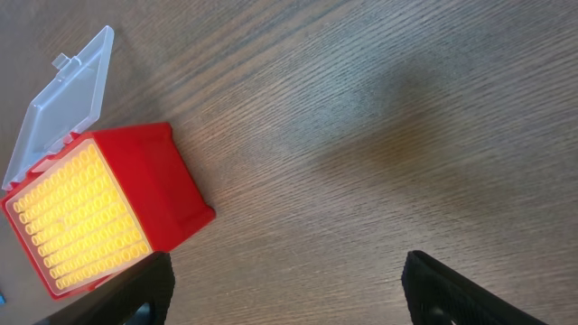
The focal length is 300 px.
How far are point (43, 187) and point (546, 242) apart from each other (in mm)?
301

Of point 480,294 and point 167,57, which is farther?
point 167,57

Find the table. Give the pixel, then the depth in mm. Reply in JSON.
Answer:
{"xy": [406, 108], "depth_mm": 159}

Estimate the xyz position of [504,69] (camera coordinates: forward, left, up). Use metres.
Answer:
(0.140, -0.103, 0.046)

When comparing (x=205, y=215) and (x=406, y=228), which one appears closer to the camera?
(x=406, y=228)

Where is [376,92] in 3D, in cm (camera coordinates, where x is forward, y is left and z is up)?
(16.3, -4.9, 4.0)

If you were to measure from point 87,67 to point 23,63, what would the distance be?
8.7 cm

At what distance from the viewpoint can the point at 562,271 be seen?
0.151 meters

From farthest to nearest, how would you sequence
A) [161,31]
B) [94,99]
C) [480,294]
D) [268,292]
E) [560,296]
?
[268,292] → [161,31] → [94,99] → [560,296] → [480,294]

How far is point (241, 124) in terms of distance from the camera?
0.648 ft

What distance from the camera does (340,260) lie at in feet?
0.641

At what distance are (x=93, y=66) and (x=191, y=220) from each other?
0.142 meters

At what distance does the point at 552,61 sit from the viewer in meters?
0.133

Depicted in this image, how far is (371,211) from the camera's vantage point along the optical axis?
18.0cm

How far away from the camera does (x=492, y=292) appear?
0.165 meters

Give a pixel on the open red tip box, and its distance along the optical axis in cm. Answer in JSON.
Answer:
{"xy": [99, 217], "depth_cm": 18.5}

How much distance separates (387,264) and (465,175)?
70mm

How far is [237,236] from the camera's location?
222 mm

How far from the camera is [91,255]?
19.6 cm
